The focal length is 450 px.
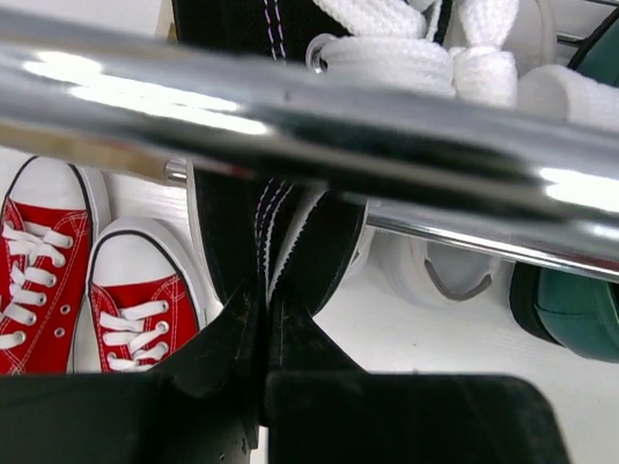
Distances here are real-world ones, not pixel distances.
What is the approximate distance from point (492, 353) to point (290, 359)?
0.350 metres

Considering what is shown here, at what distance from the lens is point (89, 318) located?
38.9 centimetres

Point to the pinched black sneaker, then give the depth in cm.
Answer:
(252, 24), 11.6 cm

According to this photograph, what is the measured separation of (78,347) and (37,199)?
13.6 centimetres

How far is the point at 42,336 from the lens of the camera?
13.22 inches

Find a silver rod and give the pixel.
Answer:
(125, 87)

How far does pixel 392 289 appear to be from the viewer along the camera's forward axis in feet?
1.267

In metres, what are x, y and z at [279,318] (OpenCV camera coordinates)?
(-0.007, 0.020, 0.106)

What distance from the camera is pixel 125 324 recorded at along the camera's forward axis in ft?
1.100

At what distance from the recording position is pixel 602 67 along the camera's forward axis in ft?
1.041

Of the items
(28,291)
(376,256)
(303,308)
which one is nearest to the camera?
(303,308)

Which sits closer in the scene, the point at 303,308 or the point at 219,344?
the point at 219,344

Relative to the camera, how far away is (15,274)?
33.7cm

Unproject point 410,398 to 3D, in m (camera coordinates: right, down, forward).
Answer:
(0.007, 0.012, 0.033)

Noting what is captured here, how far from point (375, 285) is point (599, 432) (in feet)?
0.734

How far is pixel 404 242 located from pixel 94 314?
24.4cm

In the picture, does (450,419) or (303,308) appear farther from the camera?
(303,308)

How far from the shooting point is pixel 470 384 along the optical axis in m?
0.034

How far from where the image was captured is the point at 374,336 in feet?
1.269
